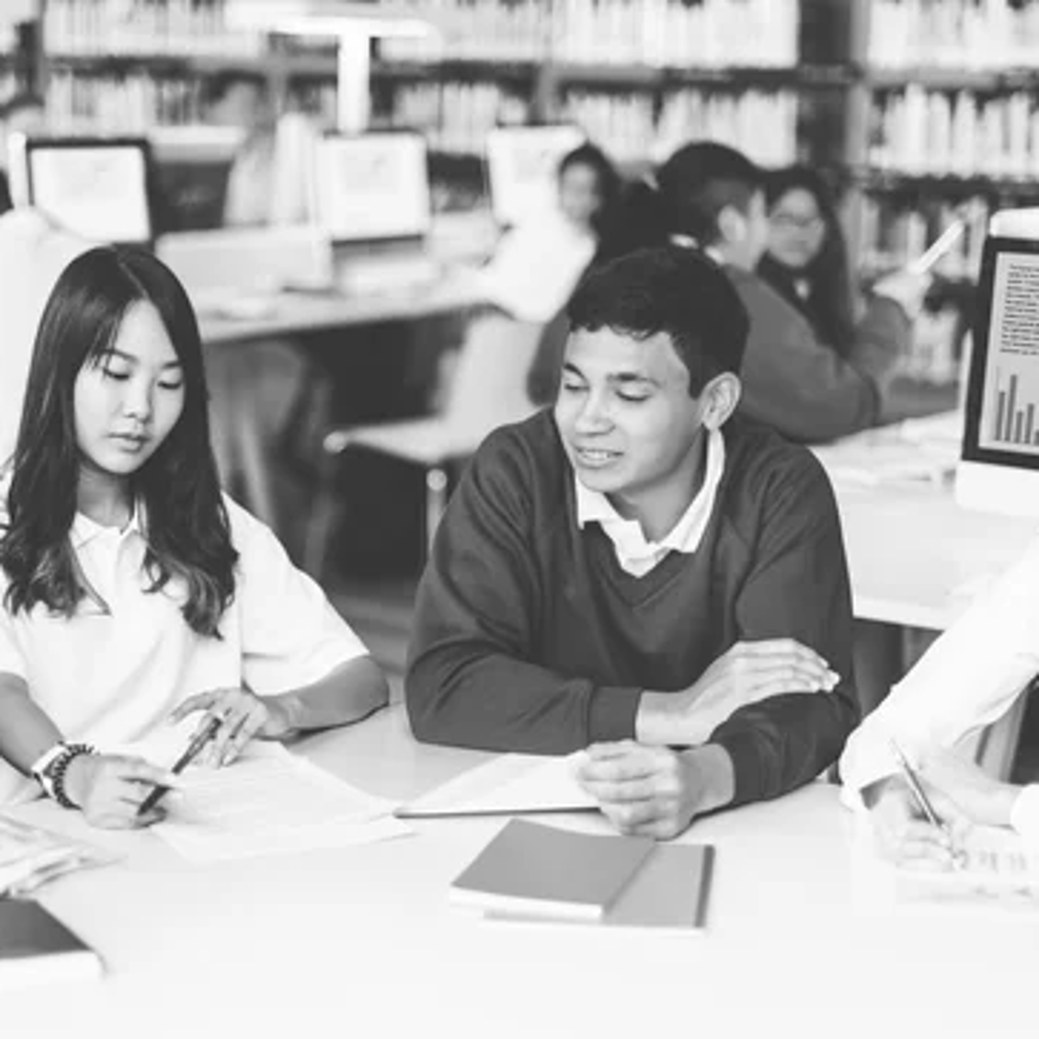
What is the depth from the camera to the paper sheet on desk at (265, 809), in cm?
176.9
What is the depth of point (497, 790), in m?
1.835
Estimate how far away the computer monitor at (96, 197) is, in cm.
546.5
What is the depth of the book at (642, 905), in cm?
158.0
